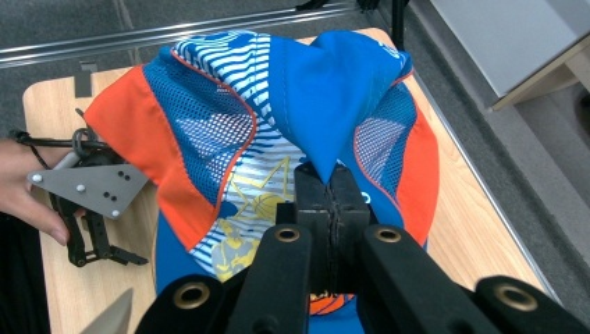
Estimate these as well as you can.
[request] What distance is the surface at [249, 150] from the camera at in m? Just the number.
[reply] 0.127
[request] closer to camera: the surface at [480, 60] or the surface at [192, 245]?
[reply] surface at [192, 245]
[request] The surface at [288, 105] closer than the surface at [255, 309]? (yes/no)
[reply] No
[request] Estimate the camera's range to the surface at [259, 84]. Answer in m. Just the number.
[reply] 0.111
[request] What's the depth to the surface at [270, 166] in m? Just the number.
[reply] 0.125
[request] Q: distance between the surface at [259, 84] and the surface at [192, 245] in m? Just the number.
[reply] 0.082
